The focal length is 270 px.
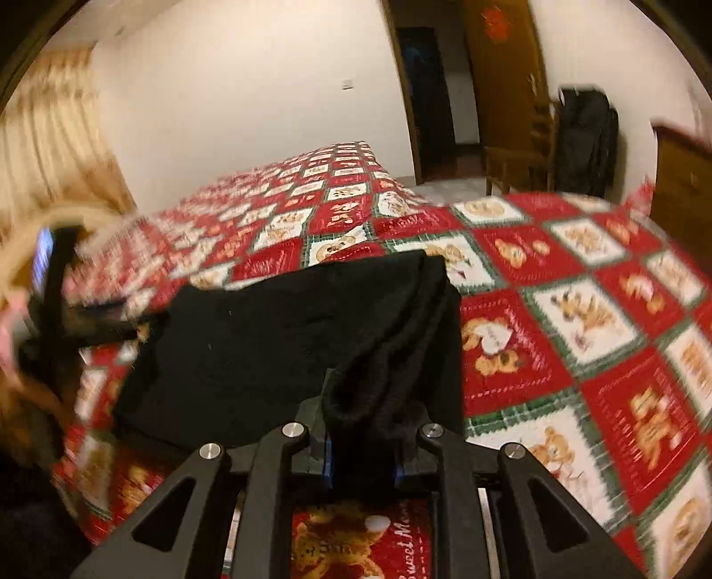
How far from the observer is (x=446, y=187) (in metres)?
2.228

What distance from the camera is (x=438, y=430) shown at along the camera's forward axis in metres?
0.076

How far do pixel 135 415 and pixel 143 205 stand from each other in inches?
102.83

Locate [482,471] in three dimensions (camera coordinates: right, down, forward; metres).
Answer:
(0.035, 0.046, 0.061)

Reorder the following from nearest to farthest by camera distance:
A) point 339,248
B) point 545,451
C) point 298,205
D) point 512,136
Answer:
1. point 545,451
2. point 339,248
3. point 298,205
4. point 512,136

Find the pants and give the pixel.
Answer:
(285, 348)

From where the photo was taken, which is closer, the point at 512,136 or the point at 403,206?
the point at 403,206

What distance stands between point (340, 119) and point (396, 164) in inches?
25.15

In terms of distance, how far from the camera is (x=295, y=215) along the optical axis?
17.94 inches

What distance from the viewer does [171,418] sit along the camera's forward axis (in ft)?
0.514

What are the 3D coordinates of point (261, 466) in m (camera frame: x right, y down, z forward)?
(-0.026, 0.042, 0.060)

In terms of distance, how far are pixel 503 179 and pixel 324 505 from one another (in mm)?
1797

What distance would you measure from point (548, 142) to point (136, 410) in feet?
7.119

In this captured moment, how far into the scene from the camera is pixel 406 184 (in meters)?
2.311

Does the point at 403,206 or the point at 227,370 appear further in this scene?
the point at 403,206

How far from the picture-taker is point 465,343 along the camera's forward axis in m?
0.165

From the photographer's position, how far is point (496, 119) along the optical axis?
1742 mm

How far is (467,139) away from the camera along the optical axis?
10.986 ft
